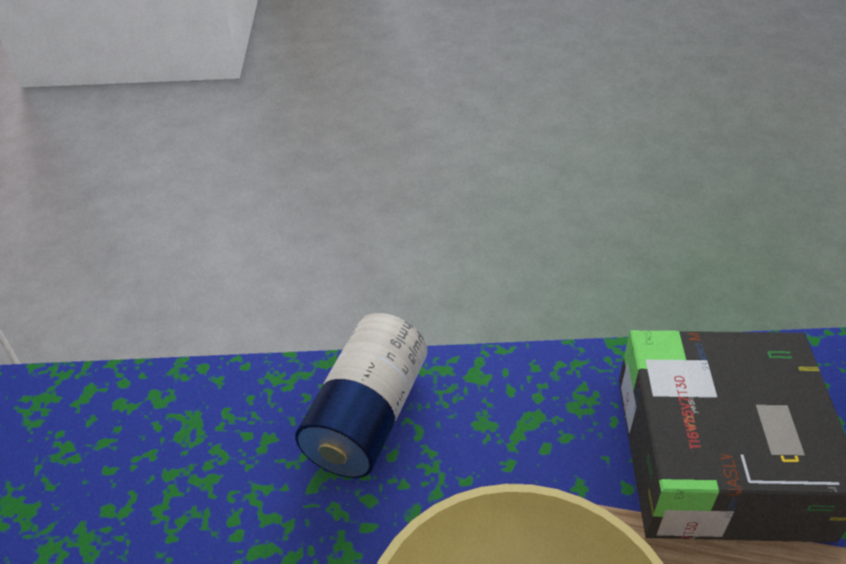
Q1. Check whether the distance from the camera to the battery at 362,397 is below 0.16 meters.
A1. Nope

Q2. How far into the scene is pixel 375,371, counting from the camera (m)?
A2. 0.322 meters

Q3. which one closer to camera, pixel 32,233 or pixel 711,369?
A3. Pixel 711,369

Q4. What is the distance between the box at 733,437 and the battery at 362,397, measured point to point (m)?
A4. 0.137 meters

